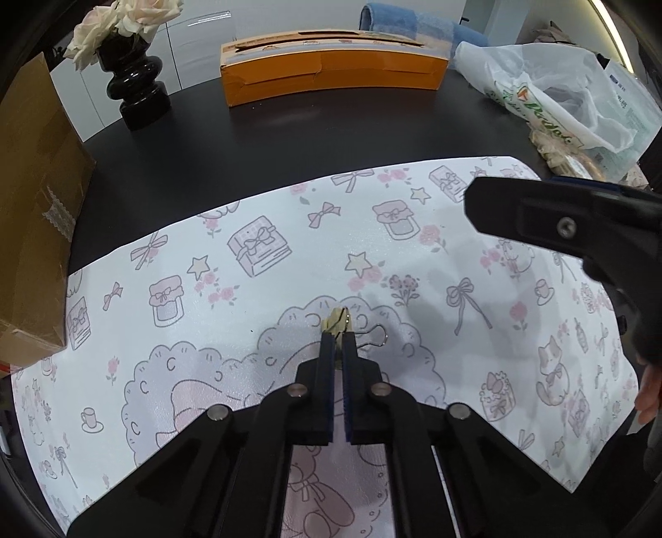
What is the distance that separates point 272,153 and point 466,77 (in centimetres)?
48.6

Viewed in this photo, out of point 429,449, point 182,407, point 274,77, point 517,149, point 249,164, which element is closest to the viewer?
point 429,449

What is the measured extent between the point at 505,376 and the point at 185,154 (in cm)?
35.8

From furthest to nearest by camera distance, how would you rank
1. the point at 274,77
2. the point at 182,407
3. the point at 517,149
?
the point at 517,149, the point at 274,77, the point at 182,407

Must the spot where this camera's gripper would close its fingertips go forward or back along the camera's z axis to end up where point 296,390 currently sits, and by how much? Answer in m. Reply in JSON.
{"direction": "back", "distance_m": 0.051}

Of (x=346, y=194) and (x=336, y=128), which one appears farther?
(x=336, y=128)

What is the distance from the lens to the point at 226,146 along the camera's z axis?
0.724 feet

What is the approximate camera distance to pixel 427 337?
0.515ft

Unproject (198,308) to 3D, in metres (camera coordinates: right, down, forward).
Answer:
(-0.093, 0.024, 0.153)

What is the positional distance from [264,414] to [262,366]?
8.0 cm

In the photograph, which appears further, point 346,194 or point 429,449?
point 346,194

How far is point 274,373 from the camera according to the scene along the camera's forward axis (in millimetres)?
141

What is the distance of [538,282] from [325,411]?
223 millimetres

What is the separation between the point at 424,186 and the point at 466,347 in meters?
0.14

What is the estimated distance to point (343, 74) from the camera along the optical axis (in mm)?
265

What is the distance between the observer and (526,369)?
15.0 cm

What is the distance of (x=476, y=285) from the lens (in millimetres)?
176

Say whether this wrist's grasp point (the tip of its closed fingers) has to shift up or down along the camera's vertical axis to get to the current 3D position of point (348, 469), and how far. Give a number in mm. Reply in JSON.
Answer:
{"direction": "down", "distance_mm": 83}

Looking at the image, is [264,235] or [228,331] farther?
[264,235]

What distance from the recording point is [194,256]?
168 mm

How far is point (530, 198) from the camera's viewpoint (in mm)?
51

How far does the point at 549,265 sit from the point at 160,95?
53.6 cm

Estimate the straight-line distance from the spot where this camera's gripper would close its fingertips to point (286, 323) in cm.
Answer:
4.0

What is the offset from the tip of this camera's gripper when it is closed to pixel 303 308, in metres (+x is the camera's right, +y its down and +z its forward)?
(-0.021, -0.012, 0.029)

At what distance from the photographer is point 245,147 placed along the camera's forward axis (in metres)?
0.22

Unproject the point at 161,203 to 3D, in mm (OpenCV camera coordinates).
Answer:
(-161, -64, 187)

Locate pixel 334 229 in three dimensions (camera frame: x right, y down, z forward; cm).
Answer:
(-0.2, -3.2, 18.5)
